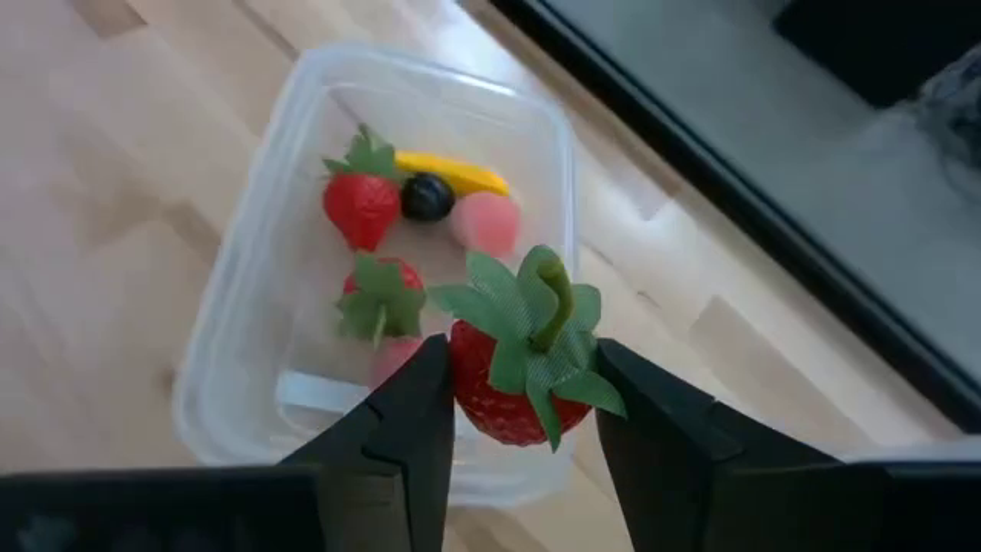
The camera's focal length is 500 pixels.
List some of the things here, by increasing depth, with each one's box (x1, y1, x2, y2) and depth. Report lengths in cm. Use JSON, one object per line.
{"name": "clear plastic container", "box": [173, 46, 576, 506], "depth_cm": 19.5}
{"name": "pink round fruit", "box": [449, 192, 521, 258], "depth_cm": 22.1}
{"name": "black round fruit", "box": [400, 172, 455, 222], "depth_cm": 22.5}
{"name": "yellow toy banana", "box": [395, 150, 509, 196], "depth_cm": 23.8}

